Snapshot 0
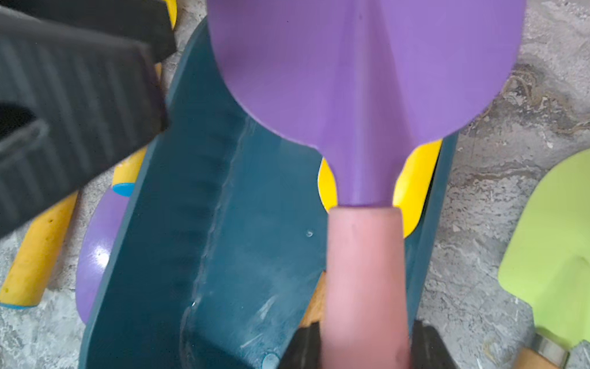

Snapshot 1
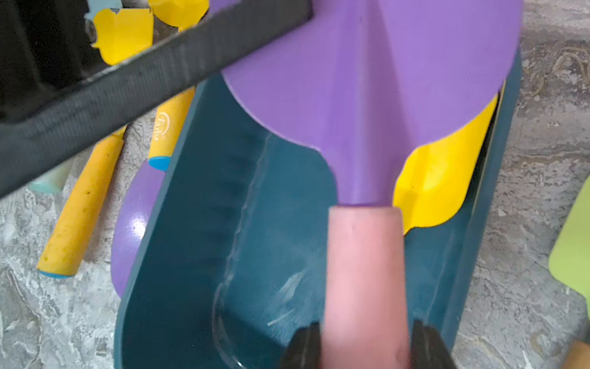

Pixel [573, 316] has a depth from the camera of 181 mm.
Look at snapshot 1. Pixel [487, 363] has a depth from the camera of 201 mm.
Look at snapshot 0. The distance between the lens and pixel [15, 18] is 61 mm.
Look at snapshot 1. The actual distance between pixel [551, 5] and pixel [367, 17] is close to 181 mm.
